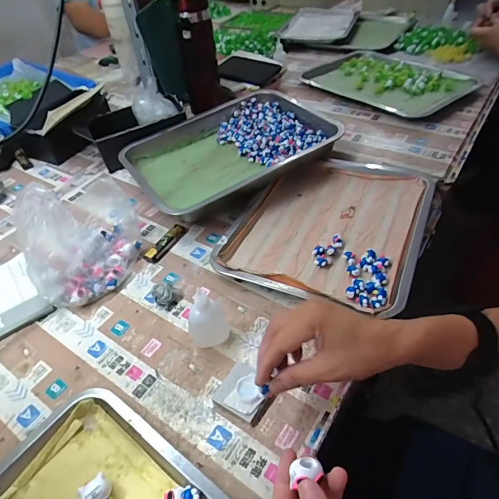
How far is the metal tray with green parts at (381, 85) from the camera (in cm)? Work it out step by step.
Endpoints: (301, 76), (481, 84)
Physical size ≈ 39.6 cm
Size in the image = √((481 - 301)² + (84 - 76)²) = 180 px
Focal length ≈ 380 px
Distance from the camera = focal length · physical size / size in the image = 380 · 39.6 / 180 = 83.6 cm
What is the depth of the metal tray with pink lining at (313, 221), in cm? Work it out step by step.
Endpoints: (215, 246), (409, 292)
Physical size ≈ 30.2 cm
Size in the image = √((409 - 215)² + (292 - 246)²) = 199 px
Distance from the camera = focal length · physical size / size in the image = 380 · 30.2 / 199 = 57.7 cm
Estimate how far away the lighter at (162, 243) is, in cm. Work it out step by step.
Endpoints: (147, 261), (184, 226)
Physical size ≈ 7.7 cm
Size in the image = √((184 - 147)² + (261 - 226)²) = 51 px
Distance from the camera = focal length · physical size / size in the image = 380 · 7.7 / 51 = 57.4 cm
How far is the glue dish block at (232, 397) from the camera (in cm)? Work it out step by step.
Endpoints: (224, 378), (267, 409)
Physical size ≈ 5.6 cm
Size in the image = √((267 - 224)² + (409 - 378)²) = 53 px
Distance from the camera = focal length · physical size / size in the image = 380 · 5.6 / 53 = 40.2 cm
